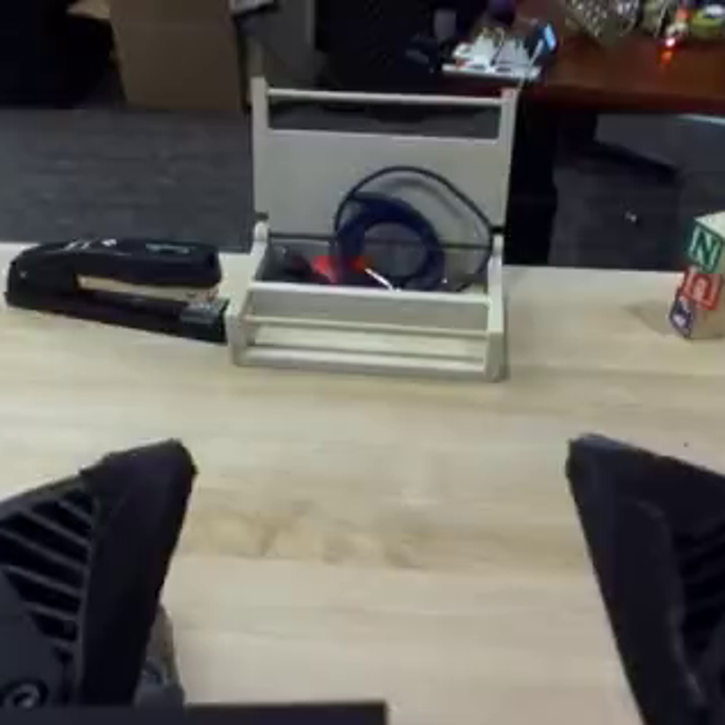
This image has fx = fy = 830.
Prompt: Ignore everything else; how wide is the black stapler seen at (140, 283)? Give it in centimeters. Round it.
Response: 6

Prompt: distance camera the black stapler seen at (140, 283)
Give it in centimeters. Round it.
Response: 59

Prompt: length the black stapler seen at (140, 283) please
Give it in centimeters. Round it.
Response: 16

